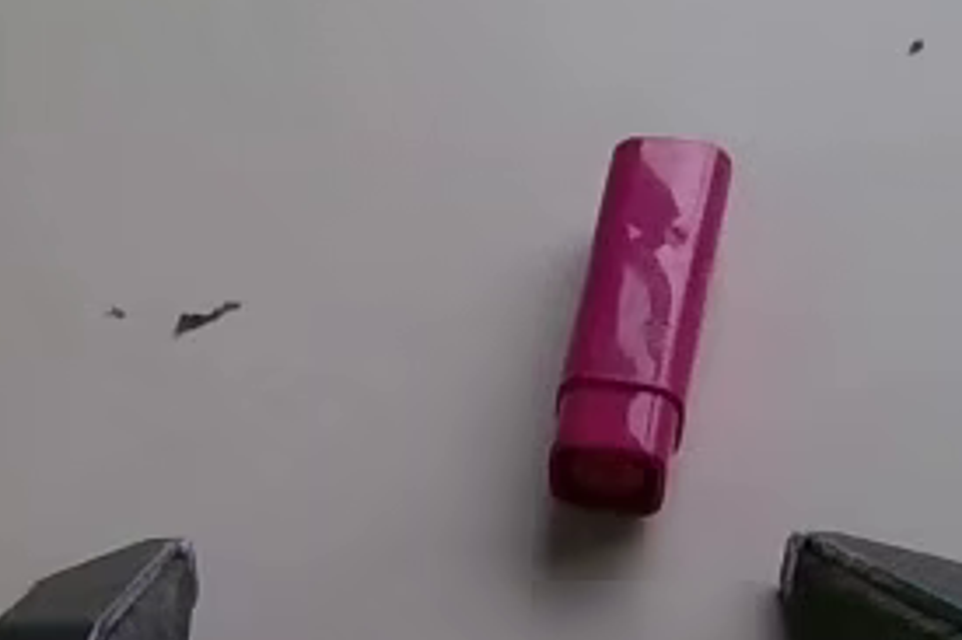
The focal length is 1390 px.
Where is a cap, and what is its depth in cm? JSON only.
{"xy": [638, 323], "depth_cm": 10.3}
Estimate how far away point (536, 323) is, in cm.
12.0
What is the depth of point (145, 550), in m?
0.10
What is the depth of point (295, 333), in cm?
12.3
